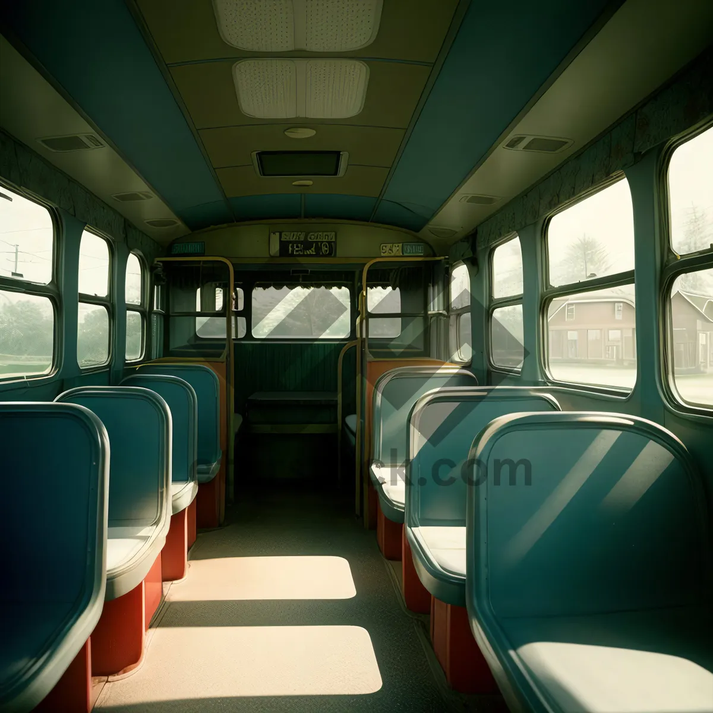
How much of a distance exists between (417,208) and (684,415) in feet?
9.91

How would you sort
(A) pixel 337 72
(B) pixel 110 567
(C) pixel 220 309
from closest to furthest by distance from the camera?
(B) pixel 110 567, (A) pixel 337 72, (C) pixel 220 309

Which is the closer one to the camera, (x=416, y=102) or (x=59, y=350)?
(x=416, y=102)

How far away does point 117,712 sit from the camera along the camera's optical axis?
194 cm

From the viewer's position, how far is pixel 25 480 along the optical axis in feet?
5.61

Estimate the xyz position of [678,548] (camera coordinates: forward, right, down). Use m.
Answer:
(1.68, 0.98, 0.58)

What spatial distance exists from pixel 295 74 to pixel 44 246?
1.87 metres

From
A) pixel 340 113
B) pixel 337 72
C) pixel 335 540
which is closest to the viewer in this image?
pixel 337 72

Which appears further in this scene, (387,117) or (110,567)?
(387,117)

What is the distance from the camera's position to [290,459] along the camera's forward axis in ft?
17.9

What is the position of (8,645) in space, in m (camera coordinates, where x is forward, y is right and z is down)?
(1.47, -0.93, 0.77)

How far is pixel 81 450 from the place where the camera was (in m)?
1.73

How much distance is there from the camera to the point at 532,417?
1.66m

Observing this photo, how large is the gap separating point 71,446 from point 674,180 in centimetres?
244

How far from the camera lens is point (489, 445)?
5.33 ft

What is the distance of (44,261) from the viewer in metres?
3.24

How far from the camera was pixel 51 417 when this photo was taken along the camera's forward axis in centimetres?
174

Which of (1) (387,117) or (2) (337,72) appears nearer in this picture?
(2) (337,72)

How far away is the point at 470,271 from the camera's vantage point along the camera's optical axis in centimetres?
481

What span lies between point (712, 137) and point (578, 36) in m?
0.62

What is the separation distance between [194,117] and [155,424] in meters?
1.59

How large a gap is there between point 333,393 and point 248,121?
10.1 feet

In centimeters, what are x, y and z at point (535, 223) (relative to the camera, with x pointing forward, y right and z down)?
(357, 115, -86)
